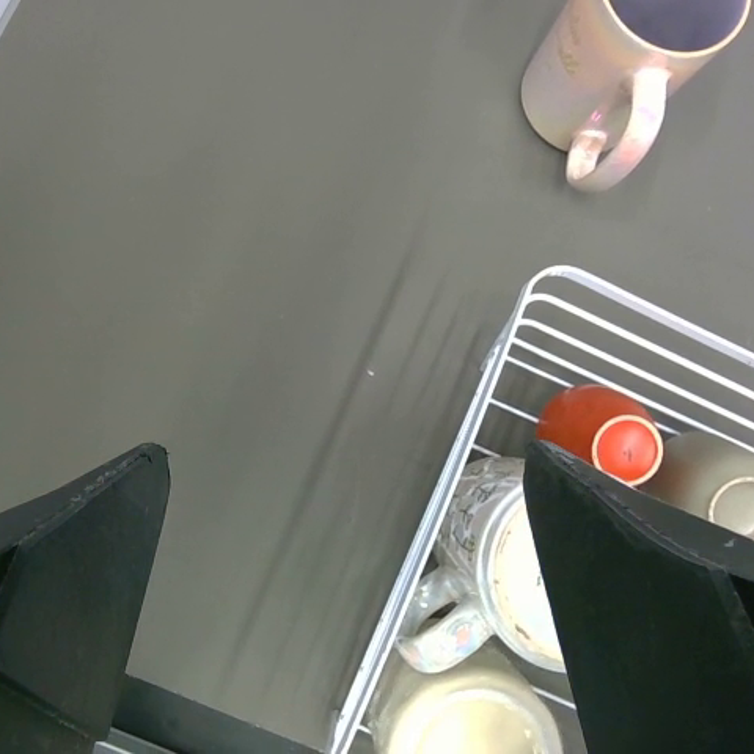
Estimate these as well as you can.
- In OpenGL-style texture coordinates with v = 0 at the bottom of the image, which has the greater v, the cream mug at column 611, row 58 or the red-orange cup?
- the cream mug
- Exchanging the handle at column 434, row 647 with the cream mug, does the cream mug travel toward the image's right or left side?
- left
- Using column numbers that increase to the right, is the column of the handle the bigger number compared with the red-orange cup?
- no
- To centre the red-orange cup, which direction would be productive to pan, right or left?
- right
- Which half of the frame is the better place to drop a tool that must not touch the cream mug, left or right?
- left
